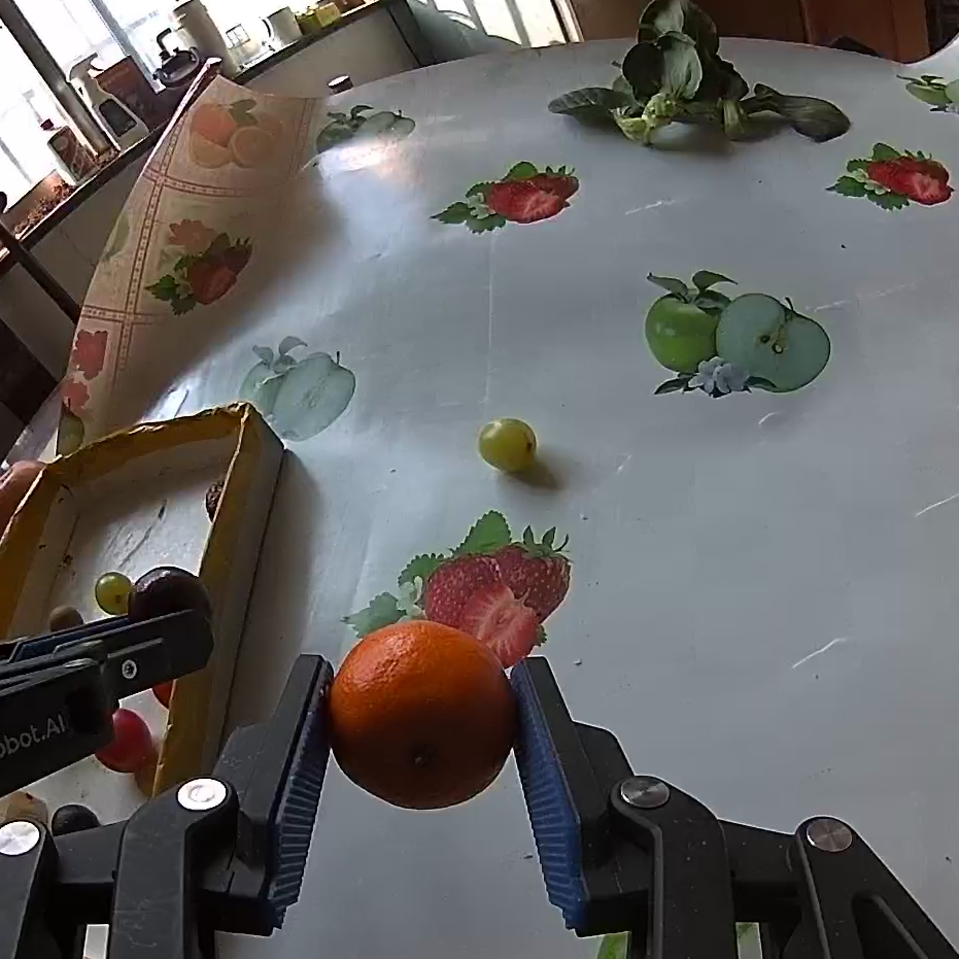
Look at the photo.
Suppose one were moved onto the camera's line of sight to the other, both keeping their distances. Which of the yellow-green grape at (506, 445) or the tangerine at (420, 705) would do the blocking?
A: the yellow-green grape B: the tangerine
B: the tangerine
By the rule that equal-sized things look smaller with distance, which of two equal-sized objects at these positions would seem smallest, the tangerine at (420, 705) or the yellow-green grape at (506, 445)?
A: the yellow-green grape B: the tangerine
A: the yellow-green grape
